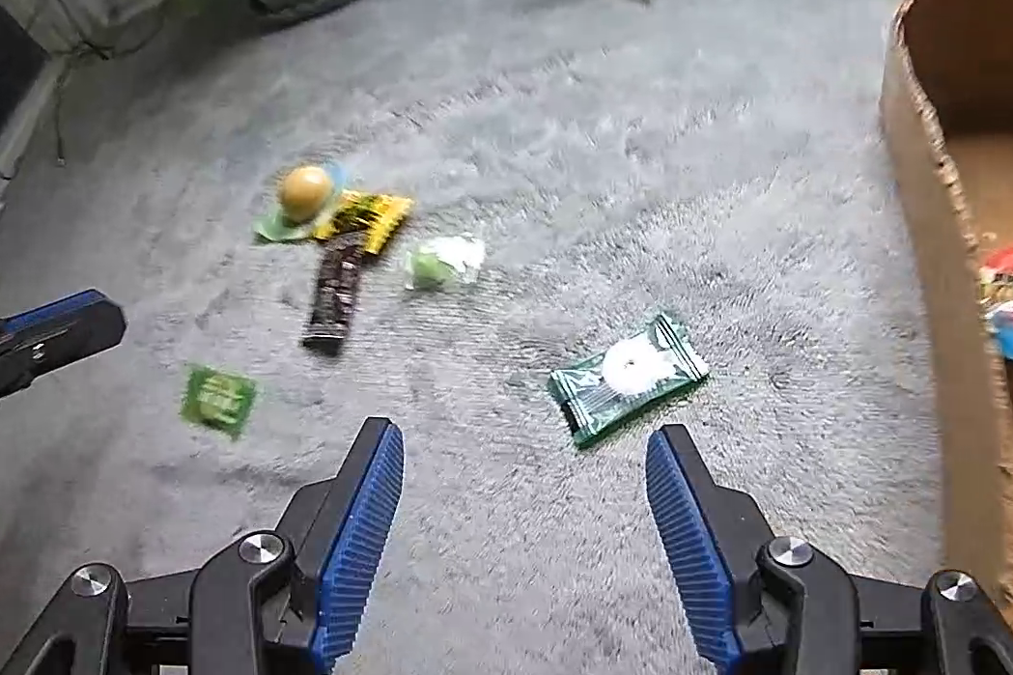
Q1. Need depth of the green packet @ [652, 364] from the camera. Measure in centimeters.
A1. Around 18.6 centimeters.

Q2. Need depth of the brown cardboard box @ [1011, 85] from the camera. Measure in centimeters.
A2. Around 16.2 centimeters.

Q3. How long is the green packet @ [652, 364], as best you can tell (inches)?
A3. Looks like 1.8 inches.

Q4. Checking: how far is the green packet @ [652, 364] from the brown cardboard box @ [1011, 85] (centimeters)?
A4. Estimated: 18.3 centimeters.

